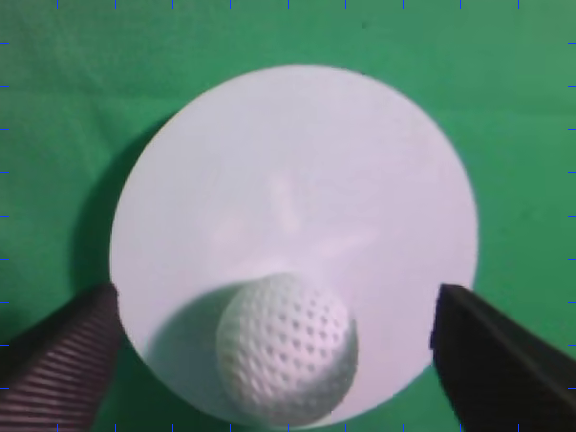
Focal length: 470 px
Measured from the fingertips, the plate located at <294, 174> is 5.1cm away.
